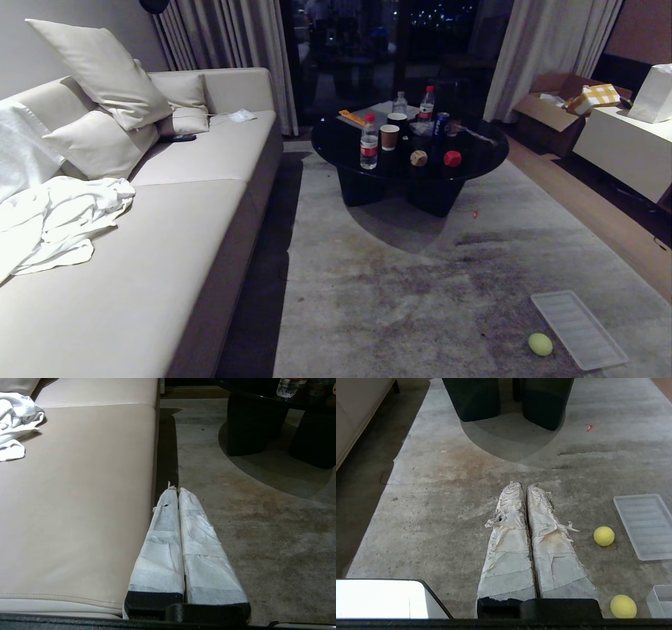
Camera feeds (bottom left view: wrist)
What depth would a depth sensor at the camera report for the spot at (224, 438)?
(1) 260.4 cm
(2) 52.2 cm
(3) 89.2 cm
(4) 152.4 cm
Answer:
4
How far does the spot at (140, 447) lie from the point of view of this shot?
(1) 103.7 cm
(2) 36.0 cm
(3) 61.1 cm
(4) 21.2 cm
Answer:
3
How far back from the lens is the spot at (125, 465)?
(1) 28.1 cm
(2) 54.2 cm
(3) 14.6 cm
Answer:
2
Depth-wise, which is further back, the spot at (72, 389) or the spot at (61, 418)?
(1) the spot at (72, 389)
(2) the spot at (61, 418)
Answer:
1
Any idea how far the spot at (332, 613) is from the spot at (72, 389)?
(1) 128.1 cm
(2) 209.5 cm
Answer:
1
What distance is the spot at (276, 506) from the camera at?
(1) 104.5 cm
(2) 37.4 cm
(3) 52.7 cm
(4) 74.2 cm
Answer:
1
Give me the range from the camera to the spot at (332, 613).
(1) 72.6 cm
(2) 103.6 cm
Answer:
1
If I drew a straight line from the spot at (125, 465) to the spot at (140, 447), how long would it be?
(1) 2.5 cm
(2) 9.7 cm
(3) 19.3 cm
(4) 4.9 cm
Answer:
2
